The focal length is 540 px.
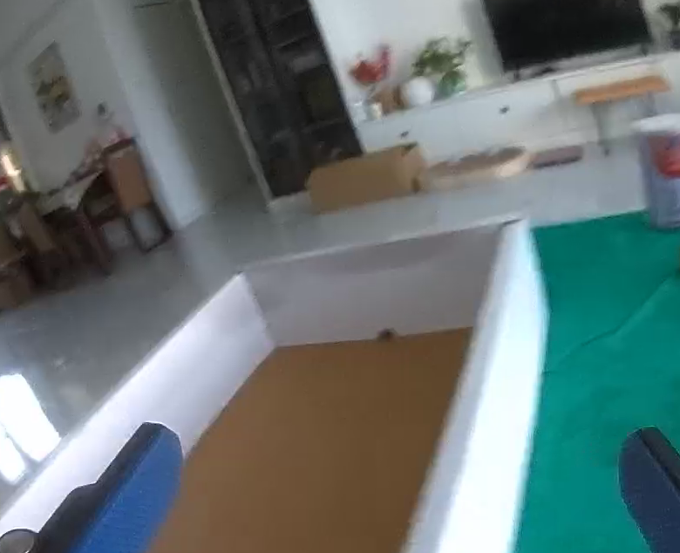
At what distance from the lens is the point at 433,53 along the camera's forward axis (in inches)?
114.52

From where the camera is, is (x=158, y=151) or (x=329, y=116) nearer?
(x=329, y=116)

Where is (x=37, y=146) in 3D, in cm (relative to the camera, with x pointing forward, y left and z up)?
(483.2, 316.2, 131.5)

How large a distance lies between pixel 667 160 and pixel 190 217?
4.428 m

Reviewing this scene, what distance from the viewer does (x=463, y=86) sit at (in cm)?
292.6

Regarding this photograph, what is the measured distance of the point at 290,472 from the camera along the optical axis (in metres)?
0.403

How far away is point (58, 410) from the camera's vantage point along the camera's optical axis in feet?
6.927

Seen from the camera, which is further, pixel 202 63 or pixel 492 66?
pixel 202 63

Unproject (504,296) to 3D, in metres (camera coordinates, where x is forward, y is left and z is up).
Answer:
(0.339, -0.106, -0.013)

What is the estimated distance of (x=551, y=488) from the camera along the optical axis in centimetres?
30.0

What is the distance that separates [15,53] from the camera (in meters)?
4.460

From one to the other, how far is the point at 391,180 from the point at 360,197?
0.216m

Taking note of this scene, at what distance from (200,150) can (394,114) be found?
2219mm

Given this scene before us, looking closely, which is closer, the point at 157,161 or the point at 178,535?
the point at 178,535

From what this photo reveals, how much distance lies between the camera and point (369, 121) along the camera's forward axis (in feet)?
10.314

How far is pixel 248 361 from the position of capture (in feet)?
1.910

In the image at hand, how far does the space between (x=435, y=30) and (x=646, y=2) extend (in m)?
1.235

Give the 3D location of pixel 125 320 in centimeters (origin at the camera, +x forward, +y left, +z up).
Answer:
(285.7, 121.3, -24.4)

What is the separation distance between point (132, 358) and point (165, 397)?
2024 mm

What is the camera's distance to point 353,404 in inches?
18.04

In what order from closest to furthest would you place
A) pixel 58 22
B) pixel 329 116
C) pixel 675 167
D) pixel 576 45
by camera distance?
1. pixel 675 167
2. pixel 576 45
3. pixel 329 116
4. pixel 58 22

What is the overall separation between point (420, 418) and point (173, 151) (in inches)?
177.21

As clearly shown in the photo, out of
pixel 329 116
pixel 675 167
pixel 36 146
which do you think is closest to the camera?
pixel 675 167
